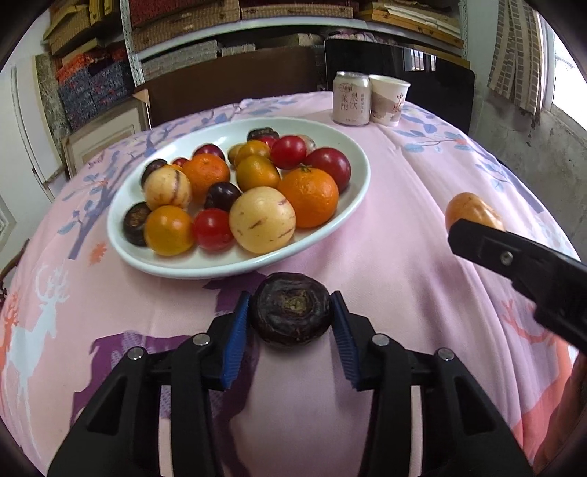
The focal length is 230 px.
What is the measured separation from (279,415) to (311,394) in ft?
0.069

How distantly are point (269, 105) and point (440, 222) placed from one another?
404 millimetres

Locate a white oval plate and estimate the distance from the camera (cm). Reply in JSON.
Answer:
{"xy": [220, 270], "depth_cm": 11.3}

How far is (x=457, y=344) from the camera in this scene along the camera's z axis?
0.102 m

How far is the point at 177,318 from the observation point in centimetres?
13.2

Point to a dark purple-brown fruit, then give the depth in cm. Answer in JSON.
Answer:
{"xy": [292, 310], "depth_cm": 10.7}

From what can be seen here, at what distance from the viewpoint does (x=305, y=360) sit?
11.3 centimetres

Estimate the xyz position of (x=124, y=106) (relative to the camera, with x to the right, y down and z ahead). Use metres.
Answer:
(-0.810, -0.662, 0.730)

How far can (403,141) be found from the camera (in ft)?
0.905

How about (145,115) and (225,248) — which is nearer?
(225,248)

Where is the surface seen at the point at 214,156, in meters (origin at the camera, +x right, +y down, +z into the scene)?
(-0.067, -0.076, 0.183)

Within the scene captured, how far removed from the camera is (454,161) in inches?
9.05

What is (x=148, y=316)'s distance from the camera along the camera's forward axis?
0.433 feet

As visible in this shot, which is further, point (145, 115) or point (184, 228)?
point (145, 115)

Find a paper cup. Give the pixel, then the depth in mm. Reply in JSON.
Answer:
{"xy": [389, 99], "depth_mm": 285}

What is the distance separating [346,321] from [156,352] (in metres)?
0.120

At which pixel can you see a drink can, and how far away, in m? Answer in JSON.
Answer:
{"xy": [351, 97], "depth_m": 0.290}

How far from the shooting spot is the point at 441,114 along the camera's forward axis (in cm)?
94.0

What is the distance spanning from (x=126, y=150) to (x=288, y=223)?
0.445 metres

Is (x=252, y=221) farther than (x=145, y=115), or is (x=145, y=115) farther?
(x=145, y=115)

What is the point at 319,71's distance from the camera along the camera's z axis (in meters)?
0.833
